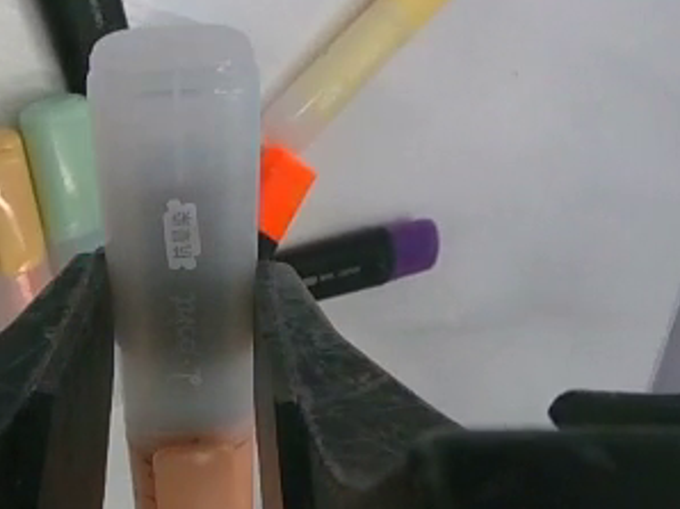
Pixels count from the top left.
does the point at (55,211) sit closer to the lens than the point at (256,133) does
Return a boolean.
false
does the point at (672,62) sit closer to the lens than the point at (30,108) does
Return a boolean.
false
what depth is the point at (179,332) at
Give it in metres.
approx. 0.138 m
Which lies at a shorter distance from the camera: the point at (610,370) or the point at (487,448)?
the point at (487,448)
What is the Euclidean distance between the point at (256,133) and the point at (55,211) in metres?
approx. 0.168 m
